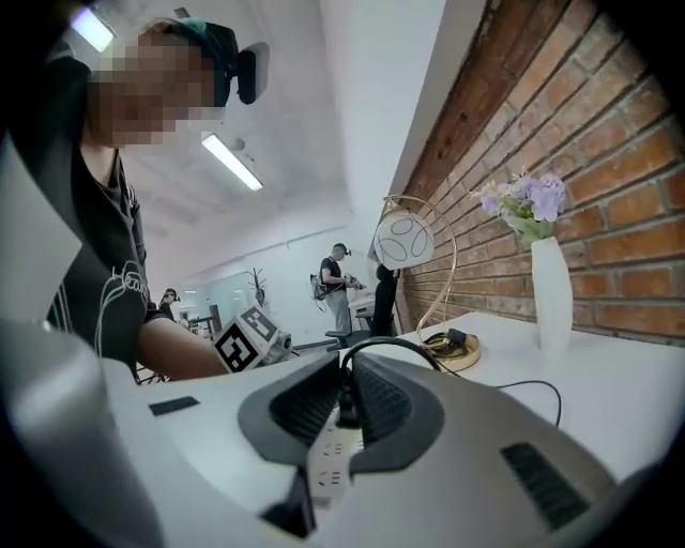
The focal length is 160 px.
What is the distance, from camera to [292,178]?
2.820m

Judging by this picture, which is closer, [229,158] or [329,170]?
[229,158]

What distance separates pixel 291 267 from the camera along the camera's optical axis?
3.106 metres

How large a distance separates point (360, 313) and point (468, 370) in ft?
6.047

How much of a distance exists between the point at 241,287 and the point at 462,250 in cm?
378.2

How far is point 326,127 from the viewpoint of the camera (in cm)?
183.0

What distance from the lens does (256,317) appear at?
21.5cm

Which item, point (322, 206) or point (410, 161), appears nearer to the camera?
point (410, 161)

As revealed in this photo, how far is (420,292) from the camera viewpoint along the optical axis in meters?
1.135

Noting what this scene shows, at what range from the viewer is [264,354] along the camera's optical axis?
0.166 metres

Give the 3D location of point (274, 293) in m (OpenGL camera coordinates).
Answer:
(-1.398, -0.433, -3.091)

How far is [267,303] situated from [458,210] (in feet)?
11.069

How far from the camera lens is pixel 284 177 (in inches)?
107.22

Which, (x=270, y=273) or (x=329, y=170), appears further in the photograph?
(x=270, y=273)

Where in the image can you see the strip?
(334,458)

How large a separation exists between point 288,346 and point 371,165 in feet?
3.854

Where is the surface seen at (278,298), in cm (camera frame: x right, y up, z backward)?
(-130.2, -51.5, -307.9)

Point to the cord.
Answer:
(384, 340)

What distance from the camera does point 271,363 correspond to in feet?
0.631
